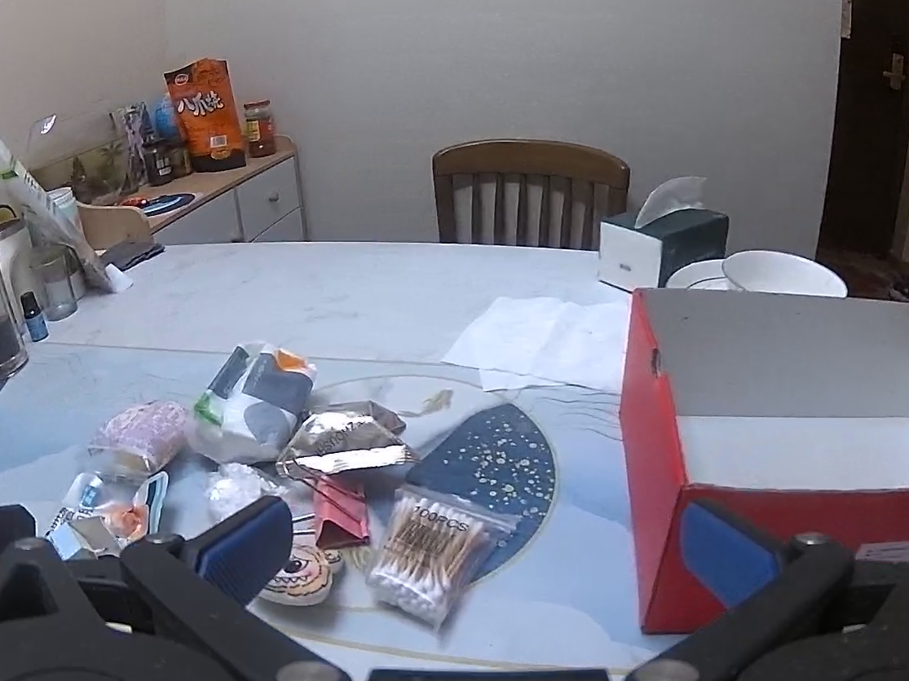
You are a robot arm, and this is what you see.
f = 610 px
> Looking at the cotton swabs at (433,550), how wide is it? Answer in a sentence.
The breadth of the cotton swabs at (433,550) is about 5.6 centimetres.
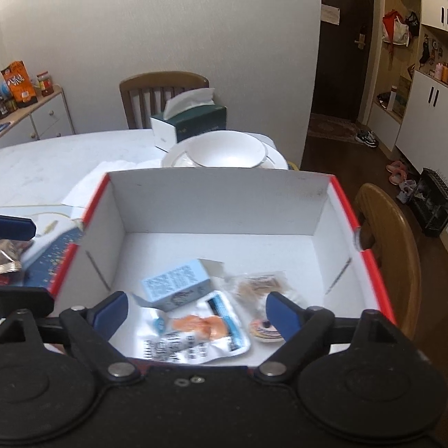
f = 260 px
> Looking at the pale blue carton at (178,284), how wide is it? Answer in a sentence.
The breadth of the pale blue carton at (178,284) is about 4.3 centimetres.
